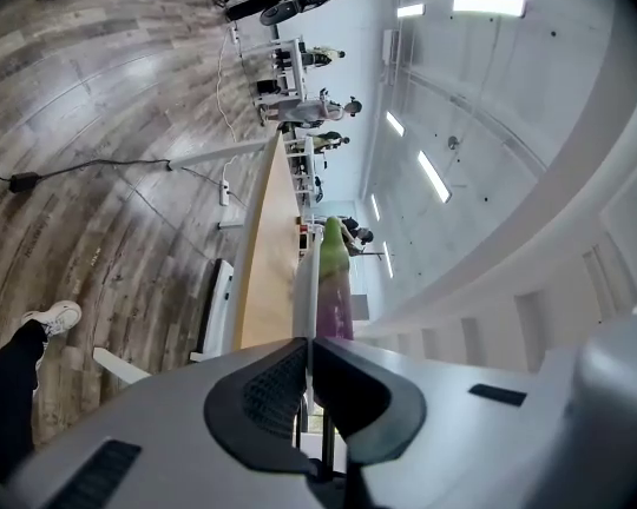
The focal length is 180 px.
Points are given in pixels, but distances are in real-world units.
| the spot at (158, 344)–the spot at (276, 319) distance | 0.740 metres. |
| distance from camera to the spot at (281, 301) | 0.742 metres. |
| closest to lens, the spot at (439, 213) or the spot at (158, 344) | The spot at (158, 344). |
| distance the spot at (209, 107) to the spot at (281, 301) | 1.634 metres. |
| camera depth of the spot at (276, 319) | 0.655 metres. |
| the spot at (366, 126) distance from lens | 4.736 metres. |
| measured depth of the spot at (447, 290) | 1.424 metres. |
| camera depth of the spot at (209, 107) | 1.067 metres. |
